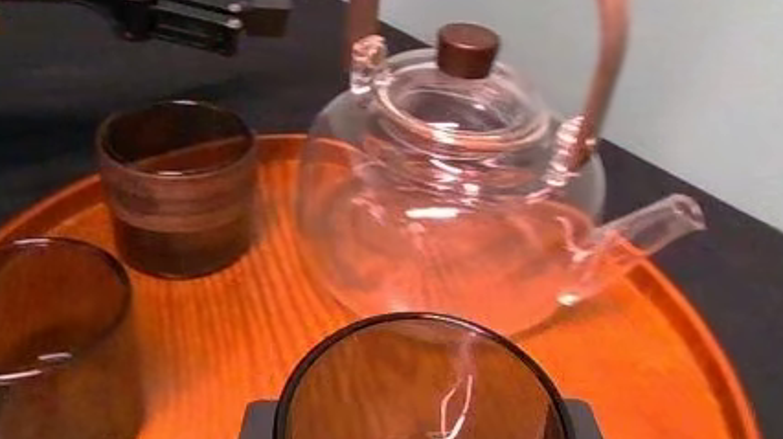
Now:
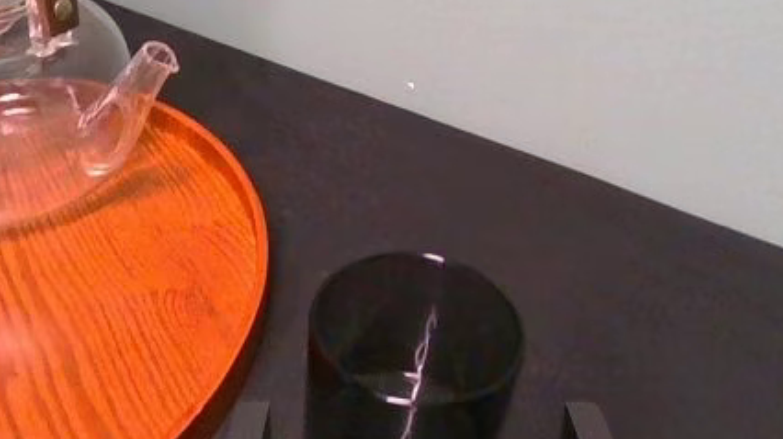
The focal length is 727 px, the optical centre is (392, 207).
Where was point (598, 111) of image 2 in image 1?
out of view
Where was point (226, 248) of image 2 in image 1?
[686, 406]
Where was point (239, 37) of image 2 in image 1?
[627, 136]
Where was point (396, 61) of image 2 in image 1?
out of view
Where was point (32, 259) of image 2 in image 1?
hidden
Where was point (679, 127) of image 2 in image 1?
out of view
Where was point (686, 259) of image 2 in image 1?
out of view
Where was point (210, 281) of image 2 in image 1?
out of view
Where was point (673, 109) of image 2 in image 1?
out of view
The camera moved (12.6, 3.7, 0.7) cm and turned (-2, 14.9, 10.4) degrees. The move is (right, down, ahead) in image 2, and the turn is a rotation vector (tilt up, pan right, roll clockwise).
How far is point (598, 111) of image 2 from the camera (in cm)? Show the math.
Same point in image 1: out of view, so can't triangulate
Estimated depth ≈ 40.0 cm
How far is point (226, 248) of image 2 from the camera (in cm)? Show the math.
Same point in image 1: (686, 406)
Lens distortion: small
Without the rotation = (686, 406) rotated by (2, -14.9, -10.4) degrees = (508, 331)
Disparity in x = 508 - 226 = 282 px
Pixels from centre = 508 - 392 = 116 px
Depth = (focal length * move right - pixels from centre * move ahead) / disparity = (727 * 12.6 - 116 * 0.7) / 282 = (9160.2 - 81.2) / 282 = 9079 / 282 = 32.2 cm
